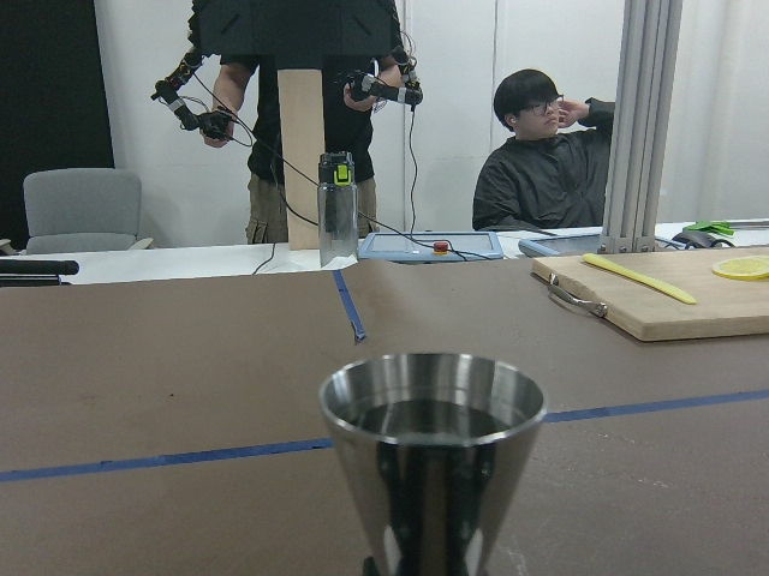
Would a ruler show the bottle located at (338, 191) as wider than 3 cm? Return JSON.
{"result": true}
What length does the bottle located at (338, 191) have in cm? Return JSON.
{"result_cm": 17.3}
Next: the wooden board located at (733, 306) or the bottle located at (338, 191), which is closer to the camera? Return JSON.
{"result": "wooden board"}
